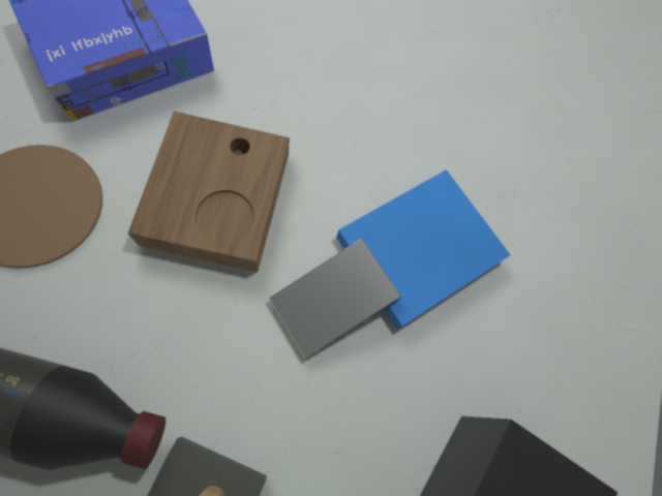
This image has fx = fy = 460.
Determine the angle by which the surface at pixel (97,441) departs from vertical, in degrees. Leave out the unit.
60
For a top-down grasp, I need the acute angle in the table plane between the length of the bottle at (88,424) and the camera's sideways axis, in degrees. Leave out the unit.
15
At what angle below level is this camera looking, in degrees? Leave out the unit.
70
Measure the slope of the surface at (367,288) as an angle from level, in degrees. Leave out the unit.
14
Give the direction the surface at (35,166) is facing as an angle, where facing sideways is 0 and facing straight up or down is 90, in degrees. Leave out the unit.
90
